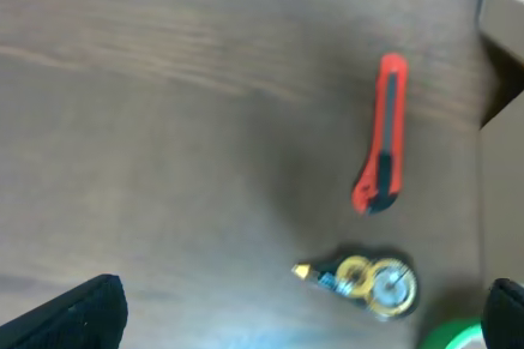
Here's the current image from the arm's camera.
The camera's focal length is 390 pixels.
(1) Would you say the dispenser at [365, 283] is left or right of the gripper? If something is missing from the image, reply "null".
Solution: right
